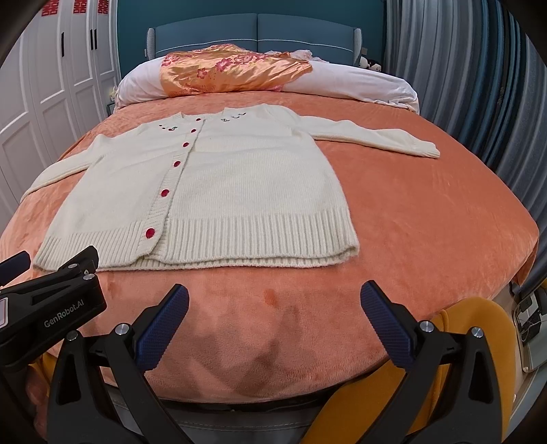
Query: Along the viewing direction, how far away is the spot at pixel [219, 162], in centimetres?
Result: about 31.6 centimetres
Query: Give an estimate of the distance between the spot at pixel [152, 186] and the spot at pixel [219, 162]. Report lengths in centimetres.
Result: about 11.0 centimetres
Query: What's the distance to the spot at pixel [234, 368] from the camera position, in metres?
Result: about 0.136 metres
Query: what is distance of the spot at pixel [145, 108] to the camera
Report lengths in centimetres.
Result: about 73.5 centimetres
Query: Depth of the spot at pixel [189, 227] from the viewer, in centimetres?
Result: about 22.4 centimetres
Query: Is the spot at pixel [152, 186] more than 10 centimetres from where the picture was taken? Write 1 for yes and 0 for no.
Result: 1
